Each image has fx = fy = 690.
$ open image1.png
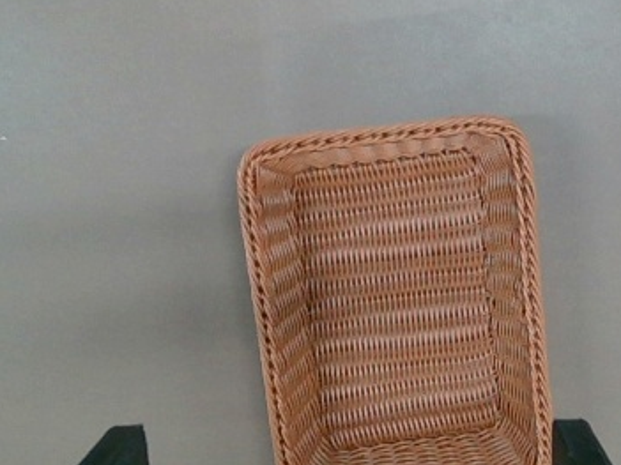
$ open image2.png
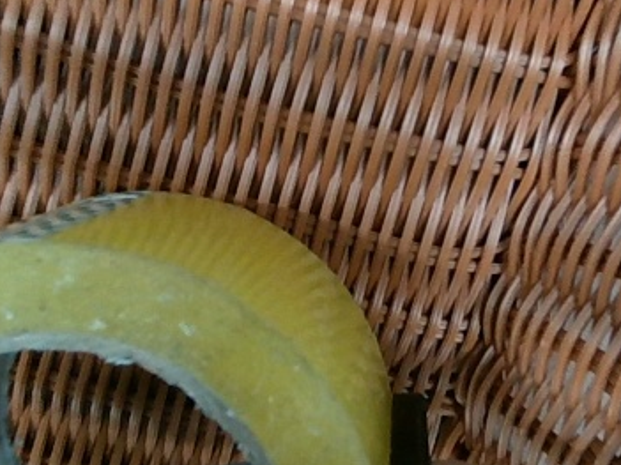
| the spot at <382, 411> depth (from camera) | 13.8 cm |
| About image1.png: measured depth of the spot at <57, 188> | 66.7 cm |
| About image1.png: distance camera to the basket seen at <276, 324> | 61.2 cm |
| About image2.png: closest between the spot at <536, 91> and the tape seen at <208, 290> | the tape seen at <208, 290> |
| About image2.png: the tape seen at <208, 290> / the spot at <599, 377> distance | 8.1 cm |
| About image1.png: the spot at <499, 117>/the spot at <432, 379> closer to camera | the spot at <499, 117> |
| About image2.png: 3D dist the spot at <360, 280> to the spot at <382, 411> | 4.4 cm |
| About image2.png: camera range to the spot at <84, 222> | 11.7 cm |
